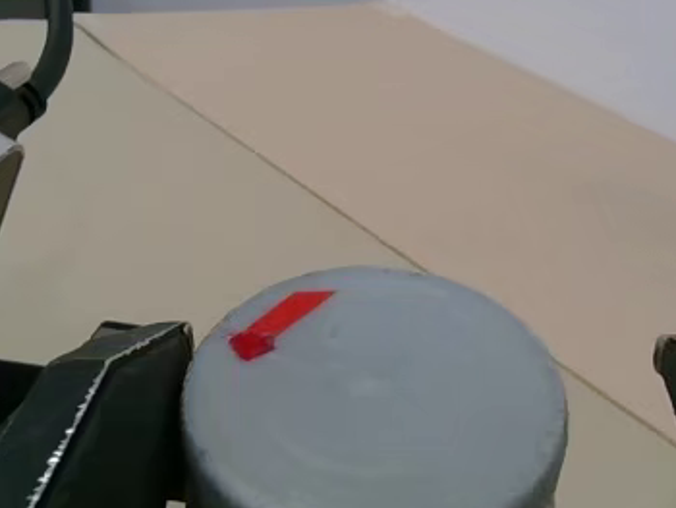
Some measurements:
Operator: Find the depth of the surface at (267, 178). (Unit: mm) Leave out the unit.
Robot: 462
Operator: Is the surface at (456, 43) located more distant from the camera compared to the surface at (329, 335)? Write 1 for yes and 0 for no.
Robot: 1
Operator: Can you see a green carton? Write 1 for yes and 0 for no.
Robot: 0
